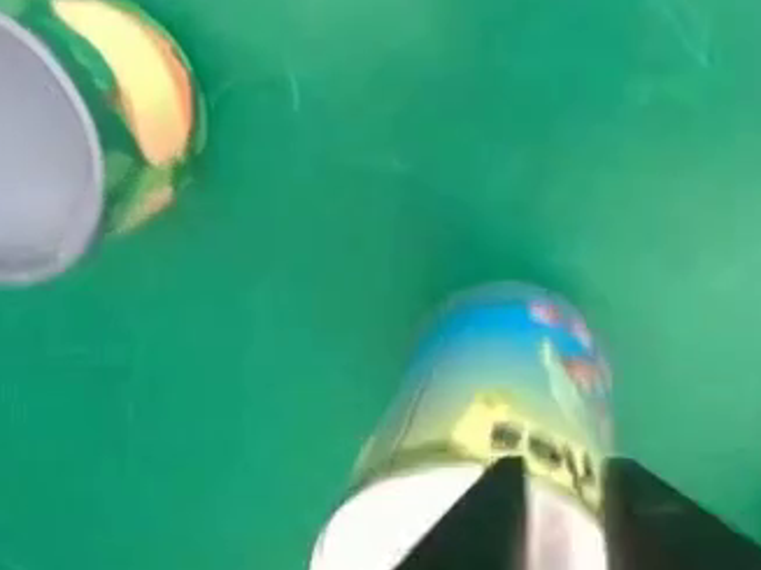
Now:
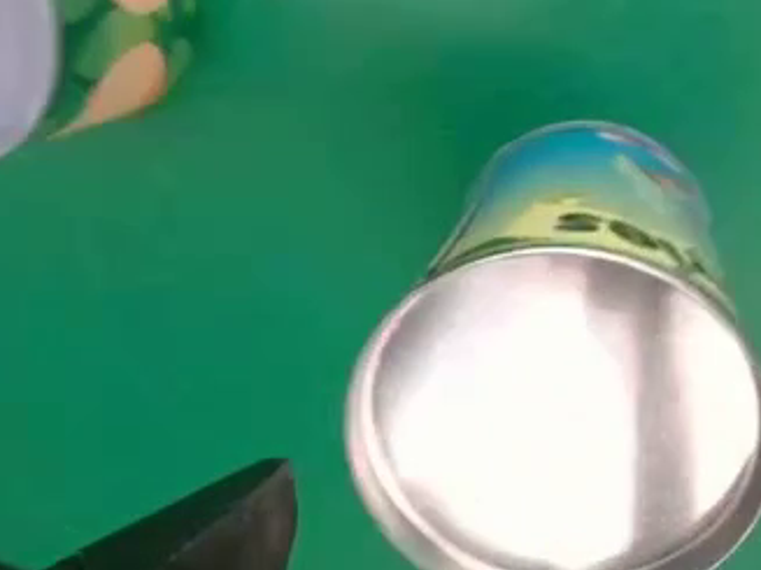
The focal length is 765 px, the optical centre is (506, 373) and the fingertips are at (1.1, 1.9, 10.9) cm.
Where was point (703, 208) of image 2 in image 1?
[605, 381]
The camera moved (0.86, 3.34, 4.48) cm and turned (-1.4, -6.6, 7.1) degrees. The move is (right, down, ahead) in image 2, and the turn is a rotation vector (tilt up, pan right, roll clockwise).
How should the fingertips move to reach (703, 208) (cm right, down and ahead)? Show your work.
Same point in image 1: (605, 381)
Lens distortion: small
Without the rotation = (605, 381) rotated by (1.4, 6.6, -7.1) degrees = (695, 344)
Parallax in y = 344 - 208 = 136 px
Pixels from centre = 344 - 373 = -29 px
Depth = (focal length * move down - pixels from centre * move ahead) / parallax = (765 * 3.34 - (-29) * 4.48) / 136 = (2555.1 - (-129.92)) / 136 = 2685.02 / 136 = 19.7 cm
Right of the camera = (x - centre x) * depth / focal length = (703 - 506) * 19.7 / 765 = 5.1 cm
Down from the camera = (y - centre y) * depth / focal length = (208 - 373) * 19.7 / 765 = -4.2 cm
Offset = (right, down, depth) - fingertips = (5.1, -4.2, 19.7) - (1.1, 1.9, 10.9) = (4.0, -6.1, 8.8) cm
Between the fingers? no
